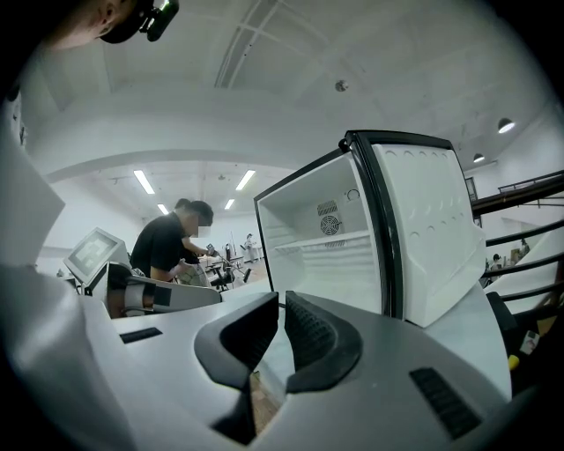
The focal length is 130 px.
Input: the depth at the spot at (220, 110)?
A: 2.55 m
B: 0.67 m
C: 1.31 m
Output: C
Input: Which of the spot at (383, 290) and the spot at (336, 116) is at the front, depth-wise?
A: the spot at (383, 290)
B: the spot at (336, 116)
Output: A
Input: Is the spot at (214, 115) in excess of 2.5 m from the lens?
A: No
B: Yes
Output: A
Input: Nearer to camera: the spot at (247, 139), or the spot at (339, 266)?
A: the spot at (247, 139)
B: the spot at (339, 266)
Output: B
